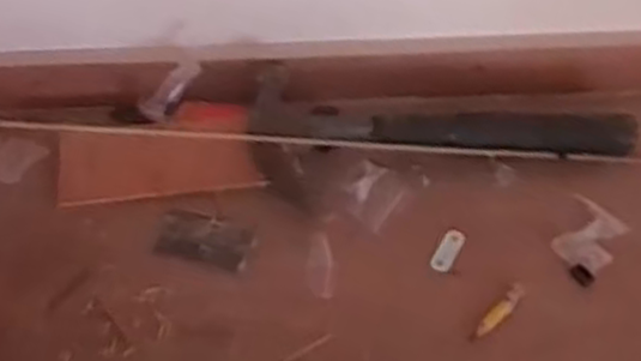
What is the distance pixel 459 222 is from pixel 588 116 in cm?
14.0

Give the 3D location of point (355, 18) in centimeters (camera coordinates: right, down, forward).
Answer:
(2.8, -13.1, 73.1)

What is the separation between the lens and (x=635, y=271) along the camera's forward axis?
61.7 centimetres

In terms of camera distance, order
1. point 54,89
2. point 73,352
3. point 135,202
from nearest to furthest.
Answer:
1. point 73,352
2. point 135,202
3. point 54,89

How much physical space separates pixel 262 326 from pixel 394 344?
0.275 ft

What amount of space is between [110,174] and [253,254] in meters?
0.138

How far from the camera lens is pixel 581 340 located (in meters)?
0.580

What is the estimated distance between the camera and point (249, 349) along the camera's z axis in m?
0.567

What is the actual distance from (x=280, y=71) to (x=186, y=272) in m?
0.188

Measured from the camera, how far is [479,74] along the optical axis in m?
0.731

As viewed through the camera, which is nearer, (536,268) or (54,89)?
(536,268)

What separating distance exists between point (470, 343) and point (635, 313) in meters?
0.111

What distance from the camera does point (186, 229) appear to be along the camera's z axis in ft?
2.106

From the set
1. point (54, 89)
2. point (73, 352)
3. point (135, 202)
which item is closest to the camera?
point (73, 352)

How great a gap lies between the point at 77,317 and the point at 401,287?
21.6 centimetres

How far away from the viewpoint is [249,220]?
2.113ft

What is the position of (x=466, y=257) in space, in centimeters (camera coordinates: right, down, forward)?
(9.9, 5.2, 62.9)

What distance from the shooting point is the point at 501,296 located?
60.2 cm

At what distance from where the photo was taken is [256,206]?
65.2 cm

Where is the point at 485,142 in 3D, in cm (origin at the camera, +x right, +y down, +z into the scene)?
(12.5, -2.9, 70.1)

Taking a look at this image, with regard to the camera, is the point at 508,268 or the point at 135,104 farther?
the point at 135,104

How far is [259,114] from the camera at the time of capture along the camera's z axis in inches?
26.80

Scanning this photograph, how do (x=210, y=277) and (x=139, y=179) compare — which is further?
(x=139, y=179)
